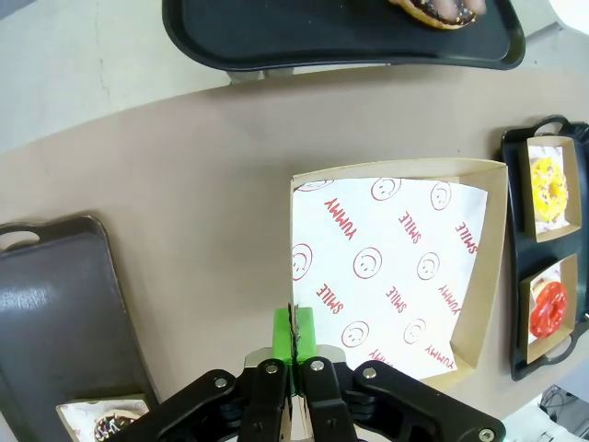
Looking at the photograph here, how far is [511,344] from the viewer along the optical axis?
1.362ft

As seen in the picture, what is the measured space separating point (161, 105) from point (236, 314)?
24.3 cm

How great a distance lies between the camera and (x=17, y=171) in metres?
0.30

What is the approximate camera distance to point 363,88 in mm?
360

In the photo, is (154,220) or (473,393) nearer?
(154,220)

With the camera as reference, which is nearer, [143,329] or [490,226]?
[490,226]

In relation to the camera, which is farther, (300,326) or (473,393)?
(473,393)

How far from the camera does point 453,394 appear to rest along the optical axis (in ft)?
1.36

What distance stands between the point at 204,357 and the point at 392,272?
10.48 inches

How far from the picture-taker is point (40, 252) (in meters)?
0.31

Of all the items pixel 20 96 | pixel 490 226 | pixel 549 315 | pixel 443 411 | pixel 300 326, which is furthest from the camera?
pixel 20 96

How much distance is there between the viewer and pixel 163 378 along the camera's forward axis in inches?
13.54

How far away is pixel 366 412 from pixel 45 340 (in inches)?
16.08

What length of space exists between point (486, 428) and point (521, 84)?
52.7 centimetres

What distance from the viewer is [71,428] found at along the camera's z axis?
0.963 ft

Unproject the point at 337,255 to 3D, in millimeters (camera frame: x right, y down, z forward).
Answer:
(21, 14, 160)

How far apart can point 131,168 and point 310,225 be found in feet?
0.84

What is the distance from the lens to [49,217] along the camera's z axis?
310 mm

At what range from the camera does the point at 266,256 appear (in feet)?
1.16

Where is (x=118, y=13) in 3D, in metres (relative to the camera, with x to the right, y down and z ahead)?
(-0.632, -0.761, 0.904)

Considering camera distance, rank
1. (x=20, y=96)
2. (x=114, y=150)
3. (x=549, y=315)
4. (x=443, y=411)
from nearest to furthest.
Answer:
(x=443, y=411)
(x=114, y=150)
(x=549, y=315)
(x=20, y=96)

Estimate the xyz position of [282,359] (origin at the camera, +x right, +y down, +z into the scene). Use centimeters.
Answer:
(-0.4, 4.6, 10.9)

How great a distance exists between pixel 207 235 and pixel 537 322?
46.7 cm
